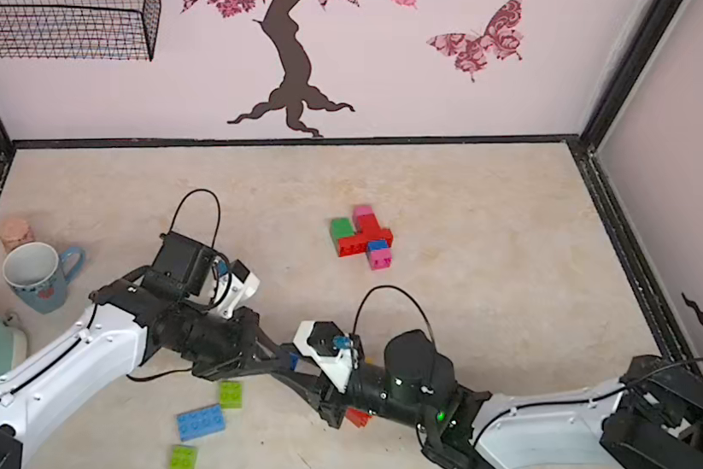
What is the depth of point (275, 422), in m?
0.884
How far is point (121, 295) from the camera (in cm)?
62.9
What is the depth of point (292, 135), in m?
1.263
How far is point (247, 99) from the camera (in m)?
1.201
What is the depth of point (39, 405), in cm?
48.0
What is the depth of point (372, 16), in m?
1.081
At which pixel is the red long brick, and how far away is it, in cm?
(348, 246), 106.1 cm
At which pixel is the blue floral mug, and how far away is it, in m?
(36, 273), 0.979 m
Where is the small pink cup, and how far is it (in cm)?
(14, 232), 95.6 cm
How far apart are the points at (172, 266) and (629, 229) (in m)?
0.913
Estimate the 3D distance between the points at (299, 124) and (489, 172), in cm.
38.0
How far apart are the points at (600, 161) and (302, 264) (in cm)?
68.6
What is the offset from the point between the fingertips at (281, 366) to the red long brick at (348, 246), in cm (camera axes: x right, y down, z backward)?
11.8, -13.6, -26.0
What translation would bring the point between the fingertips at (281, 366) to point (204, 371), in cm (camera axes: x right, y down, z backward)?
-9.4, -0.7, 4.5
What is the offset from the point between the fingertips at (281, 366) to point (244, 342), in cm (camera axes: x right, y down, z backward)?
-4.4, -5.1, 8.3
